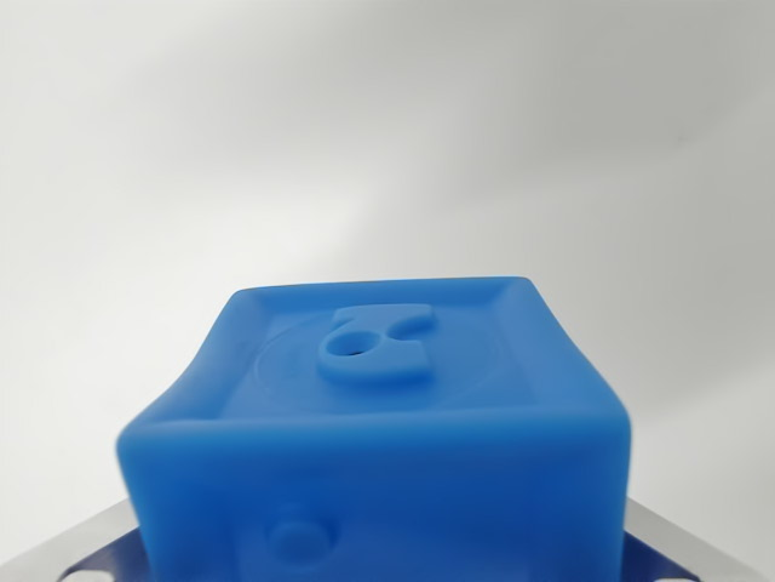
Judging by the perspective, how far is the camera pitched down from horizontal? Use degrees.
73
